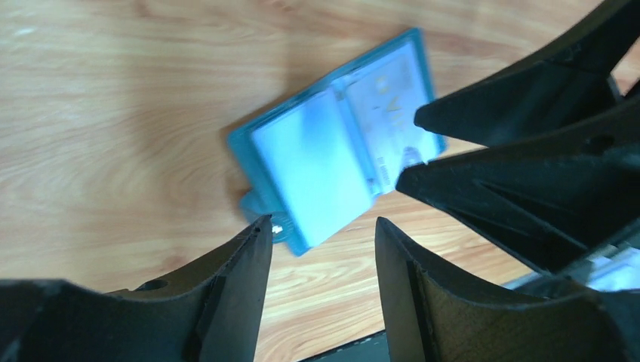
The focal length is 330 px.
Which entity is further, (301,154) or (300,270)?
(300,270)

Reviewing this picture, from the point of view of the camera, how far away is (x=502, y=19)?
0.897 ft

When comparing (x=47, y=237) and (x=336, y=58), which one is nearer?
(x=47, y=237)

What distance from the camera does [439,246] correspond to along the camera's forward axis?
324 mm

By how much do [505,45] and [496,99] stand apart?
0.499 feet

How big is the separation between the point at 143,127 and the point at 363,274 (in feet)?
0.666

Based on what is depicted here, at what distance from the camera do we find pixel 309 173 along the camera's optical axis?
0.695 feet

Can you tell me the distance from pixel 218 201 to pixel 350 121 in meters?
0.099

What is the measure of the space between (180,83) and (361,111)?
0.365ft

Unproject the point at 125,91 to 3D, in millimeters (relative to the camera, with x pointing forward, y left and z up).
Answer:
(161, 100, 46)

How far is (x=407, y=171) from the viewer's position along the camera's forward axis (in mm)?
156

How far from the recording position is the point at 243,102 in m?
0.191

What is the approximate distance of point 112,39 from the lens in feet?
0.501

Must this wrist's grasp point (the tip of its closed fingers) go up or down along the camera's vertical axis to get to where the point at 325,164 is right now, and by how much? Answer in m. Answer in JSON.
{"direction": "up", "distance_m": 0.031}

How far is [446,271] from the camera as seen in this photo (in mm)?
86

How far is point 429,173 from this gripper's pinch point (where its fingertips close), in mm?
53

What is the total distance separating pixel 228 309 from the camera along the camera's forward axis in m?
0.078

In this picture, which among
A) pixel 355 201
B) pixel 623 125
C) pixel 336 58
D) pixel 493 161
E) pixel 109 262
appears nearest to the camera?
pixel 623 125

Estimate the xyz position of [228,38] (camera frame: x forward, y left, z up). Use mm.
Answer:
(177, 53, 79)

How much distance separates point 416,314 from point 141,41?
0.561 ft

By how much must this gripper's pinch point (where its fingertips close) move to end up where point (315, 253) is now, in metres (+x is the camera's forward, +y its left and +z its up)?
(0.102, 0.006, -0.036)

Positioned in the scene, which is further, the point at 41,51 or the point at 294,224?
the point at 294,224

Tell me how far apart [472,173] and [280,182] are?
11.3 centimetres

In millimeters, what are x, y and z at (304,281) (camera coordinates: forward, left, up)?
(253, 17, -76)

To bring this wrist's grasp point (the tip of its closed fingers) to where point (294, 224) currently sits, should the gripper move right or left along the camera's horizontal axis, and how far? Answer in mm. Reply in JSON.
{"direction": "left", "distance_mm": 20}

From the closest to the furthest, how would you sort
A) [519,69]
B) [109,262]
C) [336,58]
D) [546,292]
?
1. [519,69]
2. [109,262]
3. [336,58]
4. [546,292]

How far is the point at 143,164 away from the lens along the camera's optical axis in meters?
0.175
